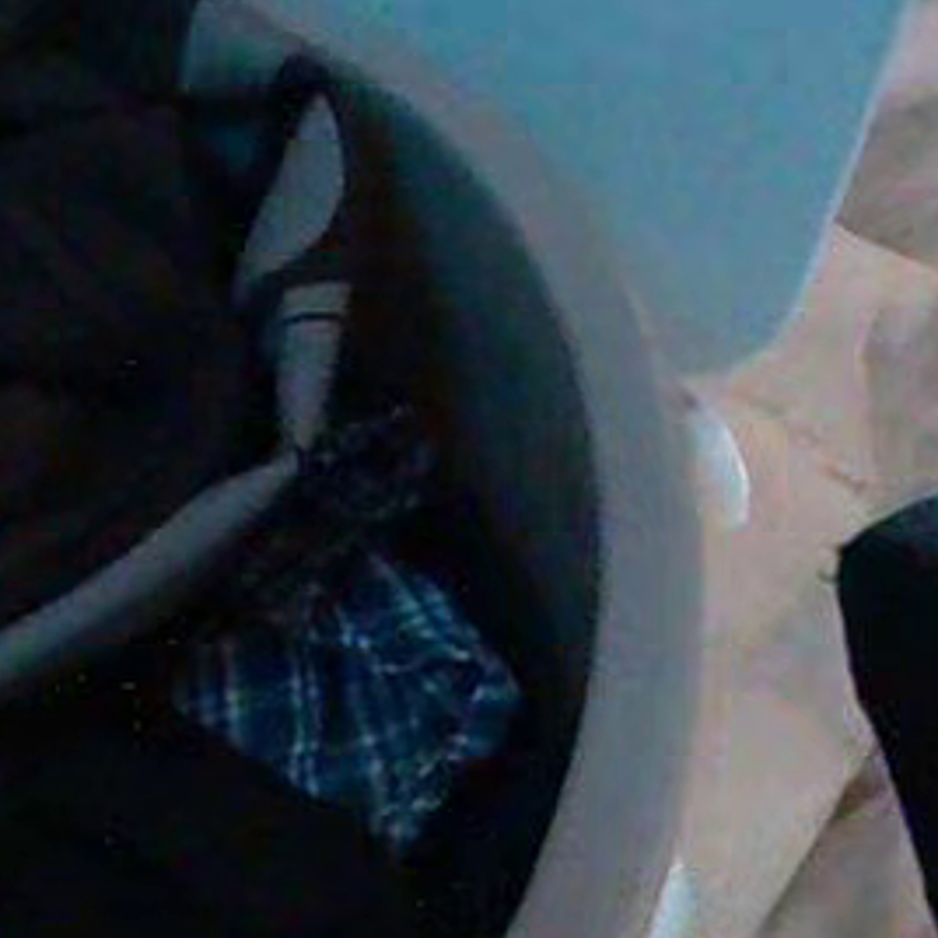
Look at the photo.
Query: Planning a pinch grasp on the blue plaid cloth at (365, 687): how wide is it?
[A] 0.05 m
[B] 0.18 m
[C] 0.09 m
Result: A
